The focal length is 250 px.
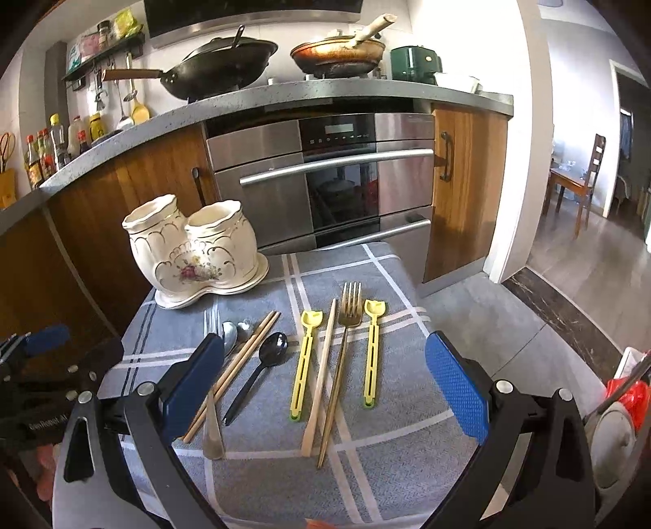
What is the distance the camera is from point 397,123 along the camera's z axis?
0.555m

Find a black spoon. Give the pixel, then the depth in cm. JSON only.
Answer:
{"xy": [261, 370], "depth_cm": 24.0}

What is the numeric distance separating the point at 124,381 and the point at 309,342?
0.257 meters

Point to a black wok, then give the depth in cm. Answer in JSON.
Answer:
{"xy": [220, 65], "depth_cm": 46.6}

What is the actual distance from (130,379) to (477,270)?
1.305 metres

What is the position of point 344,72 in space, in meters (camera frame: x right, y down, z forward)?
(0.072, -0.630, 0.631)

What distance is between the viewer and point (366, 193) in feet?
2.094

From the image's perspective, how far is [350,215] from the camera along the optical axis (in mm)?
656

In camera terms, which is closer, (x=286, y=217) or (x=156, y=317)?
(x=156, y=317)

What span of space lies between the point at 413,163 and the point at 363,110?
20.8 centimetres

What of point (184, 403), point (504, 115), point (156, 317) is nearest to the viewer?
point (184, 403)

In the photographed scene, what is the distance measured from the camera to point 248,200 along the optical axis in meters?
0.541

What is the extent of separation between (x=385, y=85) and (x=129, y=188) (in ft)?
2.064

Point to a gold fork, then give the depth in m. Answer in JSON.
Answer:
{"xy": [350, 315], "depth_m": 0.294}

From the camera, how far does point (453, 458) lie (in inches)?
5.50

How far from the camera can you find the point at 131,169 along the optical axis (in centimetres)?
39.3

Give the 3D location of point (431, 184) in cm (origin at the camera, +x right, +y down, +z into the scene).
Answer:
(33.3, -25.4, 69.0)

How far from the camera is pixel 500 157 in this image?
28.80 inches

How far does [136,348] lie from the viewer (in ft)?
0.890

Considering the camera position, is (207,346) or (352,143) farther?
(352,143)

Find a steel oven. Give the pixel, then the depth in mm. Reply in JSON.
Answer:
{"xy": [326, 179], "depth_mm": 580}

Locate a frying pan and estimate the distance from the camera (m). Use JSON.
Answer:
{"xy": [338, 51], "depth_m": 0.539}
